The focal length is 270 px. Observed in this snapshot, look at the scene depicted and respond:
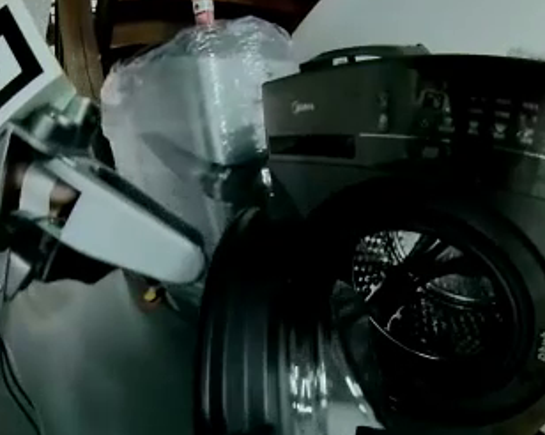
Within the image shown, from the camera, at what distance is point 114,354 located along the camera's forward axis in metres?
1.090

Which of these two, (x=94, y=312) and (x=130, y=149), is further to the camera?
(x=94, y=312)

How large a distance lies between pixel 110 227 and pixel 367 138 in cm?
31.2

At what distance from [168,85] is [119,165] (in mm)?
435

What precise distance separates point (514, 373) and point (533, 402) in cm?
6.2

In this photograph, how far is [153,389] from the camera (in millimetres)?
902

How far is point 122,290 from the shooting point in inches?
61.26

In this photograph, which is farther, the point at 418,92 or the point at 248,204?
the point at 248,204

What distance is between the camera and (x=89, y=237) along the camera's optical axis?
0.125m

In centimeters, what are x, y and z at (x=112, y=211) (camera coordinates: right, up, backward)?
(-7.8, 0.6, -12.7)

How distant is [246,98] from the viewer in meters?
0.794

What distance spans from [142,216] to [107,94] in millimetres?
1036

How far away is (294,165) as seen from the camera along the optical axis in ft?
1.516

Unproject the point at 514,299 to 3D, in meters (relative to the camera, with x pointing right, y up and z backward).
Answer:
(0.305, -0.085, -0.245)

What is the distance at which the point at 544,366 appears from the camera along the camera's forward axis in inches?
8.31

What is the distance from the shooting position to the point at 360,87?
1.085 ft

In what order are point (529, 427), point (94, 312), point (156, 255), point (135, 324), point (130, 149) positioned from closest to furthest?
1. point (156, 255)
2. point (529, 427)
3. point (130, 149)
4. point (135, 324)
5. point (94, 312)

